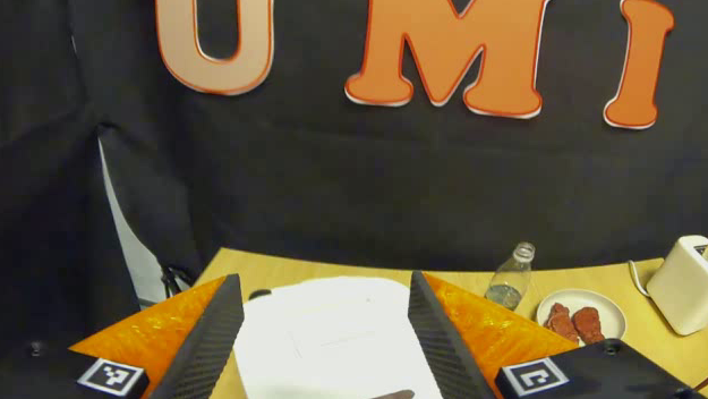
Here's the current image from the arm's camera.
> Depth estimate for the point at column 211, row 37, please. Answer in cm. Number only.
59.6
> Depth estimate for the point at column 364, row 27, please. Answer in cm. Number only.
54.5
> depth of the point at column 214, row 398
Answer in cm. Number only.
44.3
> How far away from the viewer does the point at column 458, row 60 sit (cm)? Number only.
56.1
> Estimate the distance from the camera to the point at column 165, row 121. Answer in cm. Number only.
77.1
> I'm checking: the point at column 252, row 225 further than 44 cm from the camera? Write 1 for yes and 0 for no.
1
